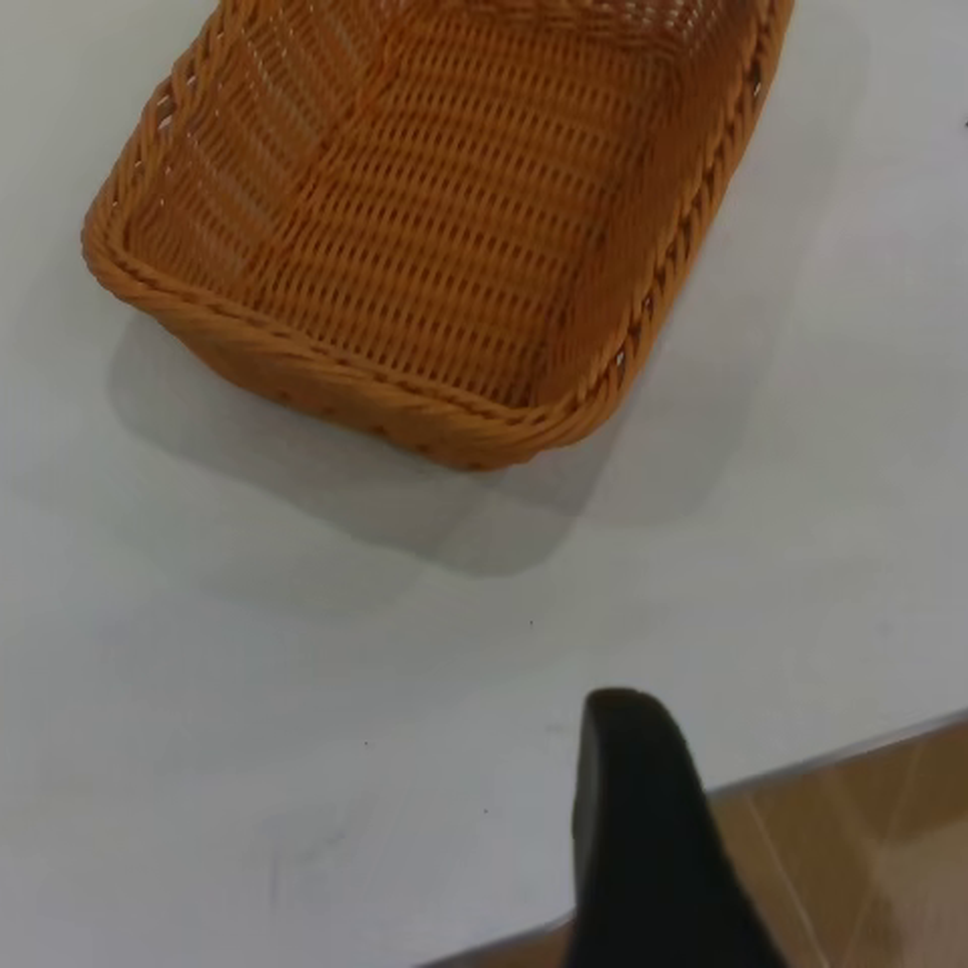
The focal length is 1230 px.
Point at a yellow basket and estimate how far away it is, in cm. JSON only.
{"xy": [442, 224], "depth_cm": 53.9}
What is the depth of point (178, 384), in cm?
52.4
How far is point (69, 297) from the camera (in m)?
0.547
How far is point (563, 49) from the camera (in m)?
0.572
